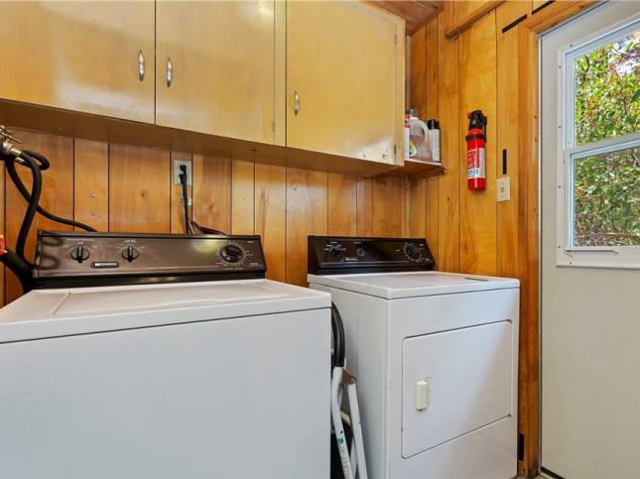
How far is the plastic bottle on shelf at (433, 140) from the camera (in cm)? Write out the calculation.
Opposite edges: (431, 118), (438, 162)
True size ~ 24.9 cm
Apparent size = sqrt((438 - 431)**2 + (162 - 118)**2) = 45 px
Focal length ~ 360 px
Distance from the camera = focal length * true size / apparent size = 360 * 24.9 / 45 = 199.2 cm
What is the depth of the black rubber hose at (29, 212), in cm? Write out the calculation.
Opposite edges: (15, 163), (27, 262)
True size ~ 31.8 cm
Apparent size = sqrt((27 - 15)**2 + (262 - 163)**2) = 100 px
Distance from the camera = focal length * true size / apparent size = 360 * 31.8 / 100 = 114.5 cm
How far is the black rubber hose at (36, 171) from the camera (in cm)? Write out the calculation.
Opposite edges: (5, 159), (97, 231)
True size ~ 39.2 cm
Apparent size = sqrt((97 - 5)**2 + (231 - 159)**2) = 117 px
Distance from the camera = focal length * true size / apparent size = 360 * 39.2 / 117 = 120.6 cm
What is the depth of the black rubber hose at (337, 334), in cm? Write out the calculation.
Opposite edges: (335, 304), (337, 367)
True size ~ 22.2 cm
Apparent size = sqrt((337 - 335)**2 + (367 - 304)**2) = 63 px
Distance from the camera = focal length * true size / apparent size = 360 * 22.2 / 63 = 126.9 cm
